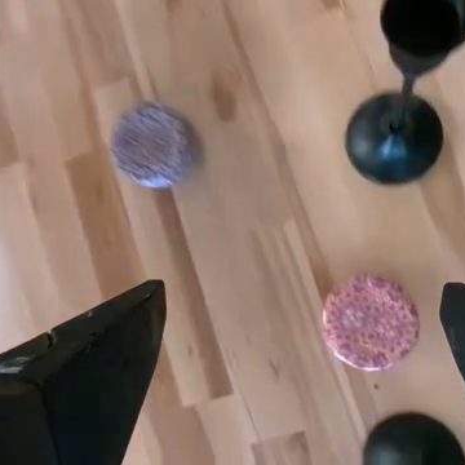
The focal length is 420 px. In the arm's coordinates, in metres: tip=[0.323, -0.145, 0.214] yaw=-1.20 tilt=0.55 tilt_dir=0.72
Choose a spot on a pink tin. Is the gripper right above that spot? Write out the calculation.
Pink tin: at (370, 320)
Going straight down, the gripper lands at: (338, 306)
Error right in the picture ≈ 0.020 m
Error up in the picture ≈ -0.009 m
Picture right, in the arm's axes = (cos(yaw), sin(yaw)) = (cos(-1.20), sin(-1.20)) = (0.362, -0.932)
Picture up, in the arm's axes = (-sin(yaw), cos(yaw)) = (0.932, 0.362)
Move = error right × picture right + error up × picture up = 0.020 × (0.362, -0.932) + (-0.009) × (0.932, 0.362) = (-0.001, -0.022) m
New position = tip + move = (0.323, -0.145) + (-0.001, -0.022) = (0.322, -0.167) m
Distance to move = √((-0.001)² + (-0.022)²) = 0.022 m
Lined up (within 0.02 m)? 0.022 ≥ 0.02, so no
